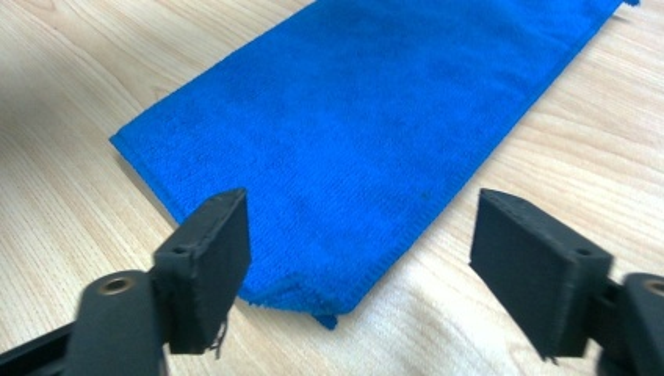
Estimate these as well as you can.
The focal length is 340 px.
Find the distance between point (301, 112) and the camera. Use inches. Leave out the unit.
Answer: 7.3
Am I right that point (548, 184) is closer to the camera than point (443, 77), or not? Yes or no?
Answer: Yes.
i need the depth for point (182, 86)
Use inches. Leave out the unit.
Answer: 7.8
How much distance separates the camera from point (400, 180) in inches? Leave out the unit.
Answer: 6.2
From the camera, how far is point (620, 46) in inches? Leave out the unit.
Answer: 8.3
